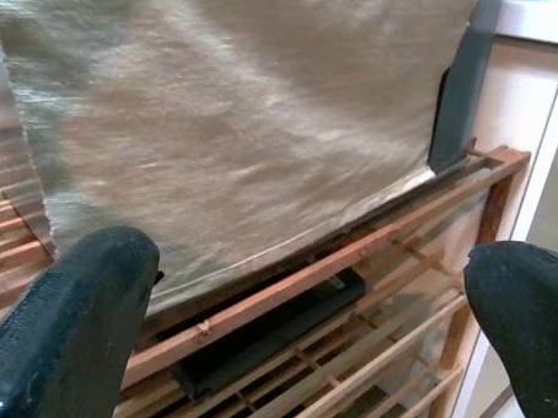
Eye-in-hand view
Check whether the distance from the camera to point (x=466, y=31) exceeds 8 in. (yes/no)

Yes.

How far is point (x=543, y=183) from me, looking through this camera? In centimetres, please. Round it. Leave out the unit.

60

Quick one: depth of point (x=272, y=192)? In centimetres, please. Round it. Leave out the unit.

32

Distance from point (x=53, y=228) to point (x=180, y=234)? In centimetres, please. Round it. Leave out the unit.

7

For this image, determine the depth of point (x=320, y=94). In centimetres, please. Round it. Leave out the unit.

32

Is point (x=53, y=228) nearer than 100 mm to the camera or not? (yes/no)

No.

